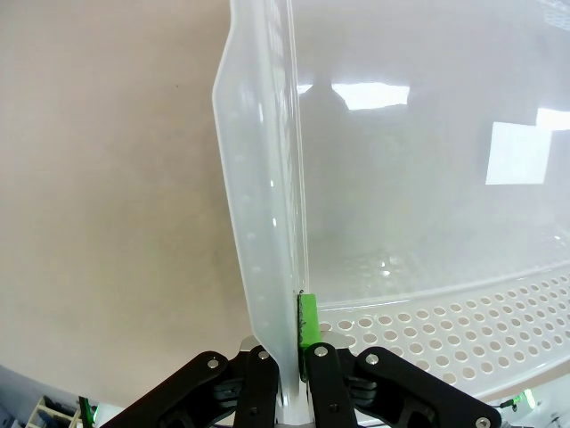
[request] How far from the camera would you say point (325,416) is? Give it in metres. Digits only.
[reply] 0.072
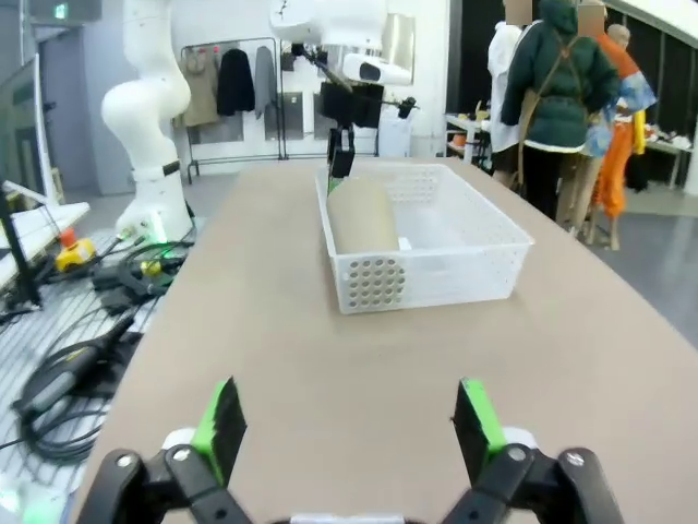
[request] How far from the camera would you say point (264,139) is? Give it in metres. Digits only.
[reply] 3.902
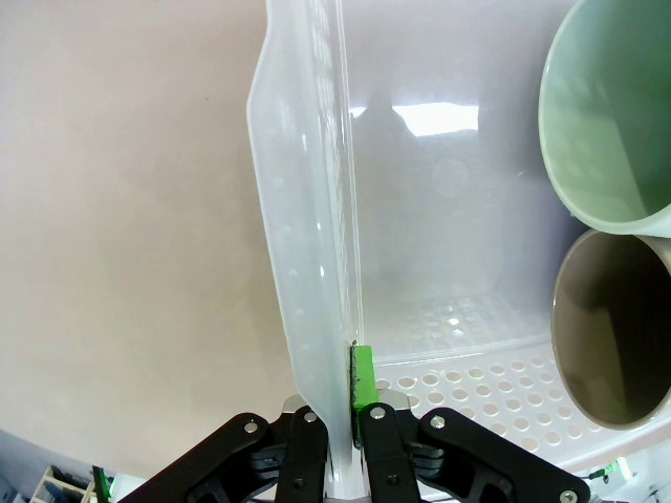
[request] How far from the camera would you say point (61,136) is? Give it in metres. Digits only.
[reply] 0.148
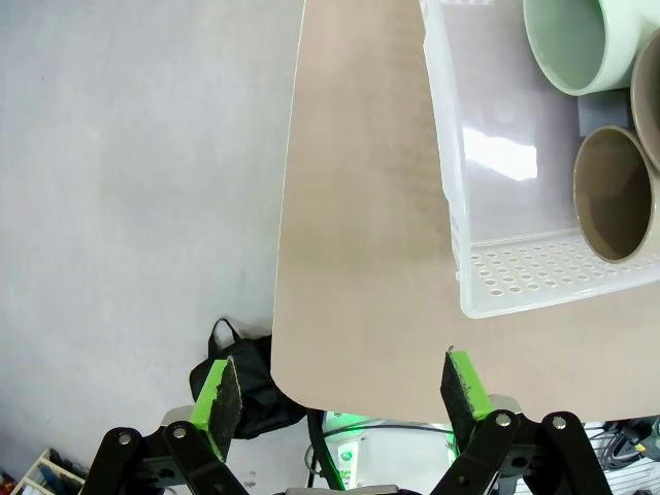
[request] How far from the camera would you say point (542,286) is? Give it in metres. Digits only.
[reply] 0.197
